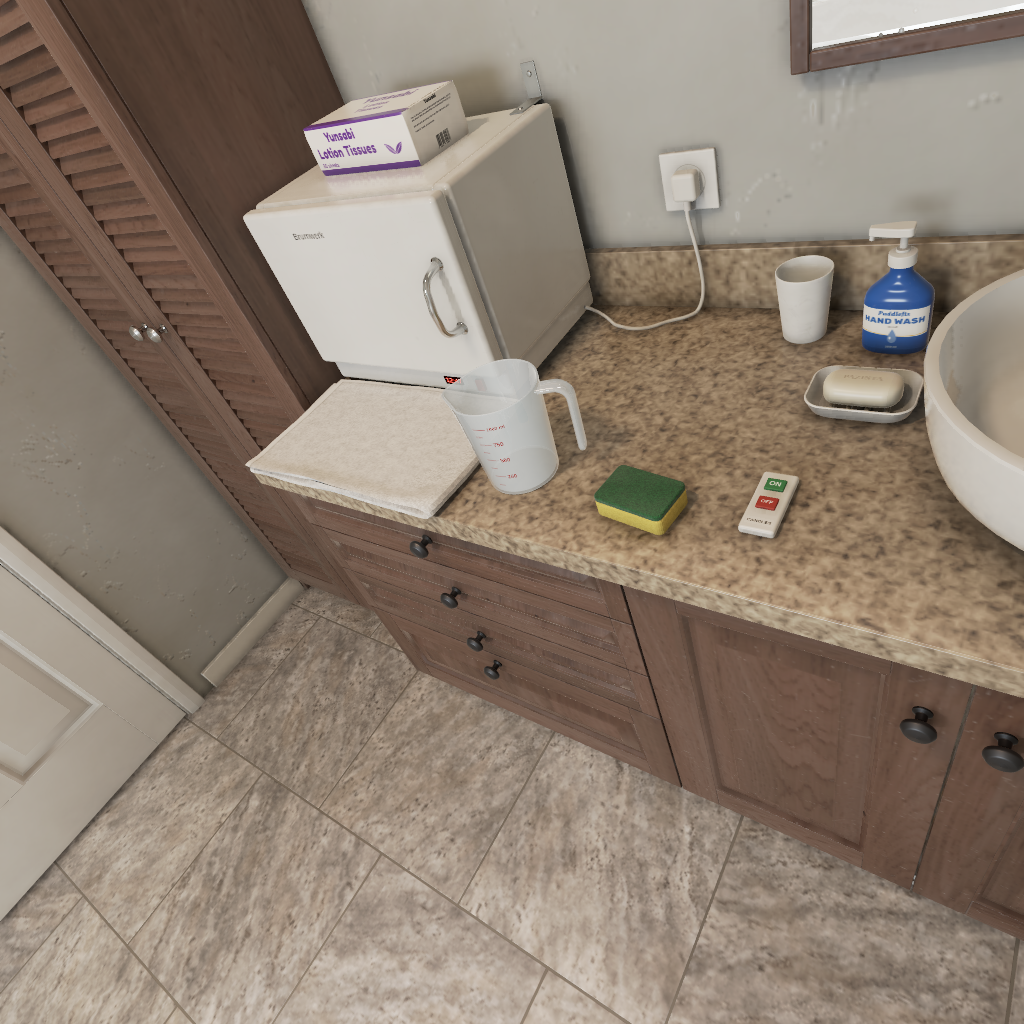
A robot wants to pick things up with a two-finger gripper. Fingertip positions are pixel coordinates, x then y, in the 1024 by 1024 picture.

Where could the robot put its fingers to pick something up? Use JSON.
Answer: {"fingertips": [[625, 528], [693, 498]]}

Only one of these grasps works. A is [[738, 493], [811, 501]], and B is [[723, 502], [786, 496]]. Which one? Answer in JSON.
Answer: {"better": "A", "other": "finger_hits_object"}

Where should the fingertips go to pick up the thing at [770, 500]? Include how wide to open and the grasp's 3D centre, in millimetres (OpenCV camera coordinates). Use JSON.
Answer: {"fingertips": [[742, 501], [797, 511]], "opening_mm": 61, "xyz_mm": [293, -6, 757]}

